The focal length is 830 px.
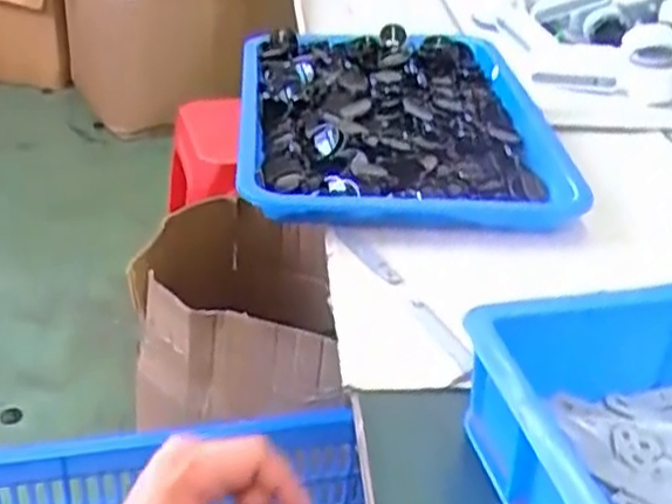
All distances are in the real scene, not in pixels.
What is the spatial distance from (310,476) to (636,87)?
611mm

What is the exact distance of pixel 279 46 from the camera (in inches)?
41.90

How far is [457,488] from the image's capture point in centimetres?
50.8

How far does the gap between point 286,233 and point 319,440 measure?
0.47m

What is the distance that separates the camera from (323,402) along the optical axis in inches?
43.54

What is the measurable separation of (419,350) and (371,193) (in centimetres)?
15.2

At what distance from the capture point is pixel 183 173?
1.64 meters

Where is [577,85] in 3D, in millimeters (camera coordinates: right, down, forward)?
(280, -193, 968)

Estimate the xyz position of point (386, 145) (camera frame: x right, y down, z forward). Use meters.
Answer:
(0.051, -0.107, 0.838)

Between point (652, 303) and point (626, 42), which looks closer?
point (652, 303)

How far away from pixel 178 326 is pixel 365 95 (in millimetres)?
417

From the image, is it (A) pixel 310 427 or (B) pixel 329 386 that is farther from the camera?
(B) pixel 329 386

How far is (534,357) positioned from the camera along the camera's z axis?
0.52 meters

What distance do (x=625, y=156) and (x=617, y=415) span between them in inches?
19.96

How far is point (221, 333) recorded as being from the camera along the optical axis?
43.95 inches

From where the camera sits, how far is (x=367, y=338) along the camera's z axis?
674mm

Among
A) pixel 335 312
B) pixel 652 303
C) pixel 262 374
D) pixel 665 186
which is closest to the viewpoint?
pixel 652 303

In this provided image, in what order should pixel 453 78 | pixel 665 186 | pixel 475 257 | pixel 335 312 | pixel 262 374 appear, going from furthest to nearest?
pixel 262 374, pixel 453 78, pixel 665 186, pixel 475 257, pixel 335 312

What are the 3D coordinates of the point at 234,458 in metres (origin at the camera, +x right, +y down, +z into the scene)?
(-0.056, 0.114, 0.456)

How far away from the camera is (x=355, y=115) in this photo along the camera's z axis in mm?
919

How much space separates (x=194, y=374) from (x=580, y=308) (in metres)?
0.77

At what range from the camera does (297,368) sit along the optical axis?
3.694ft

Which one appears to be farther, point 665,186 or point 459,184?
point 665,186
